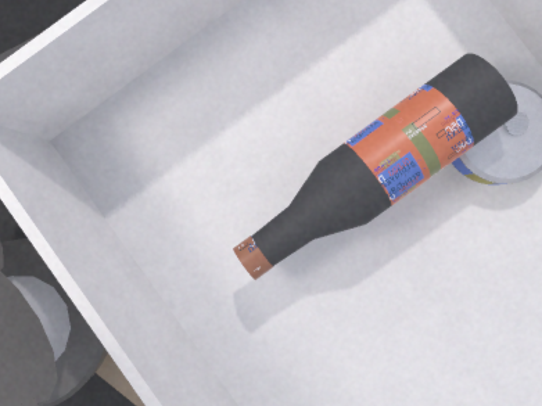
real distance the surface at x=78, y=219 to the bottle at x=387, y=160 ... 232 mm.
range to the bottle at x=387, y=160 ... 438 mm.
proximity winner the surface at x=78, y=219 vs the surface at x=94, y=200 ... The surface at x=78, y=219.
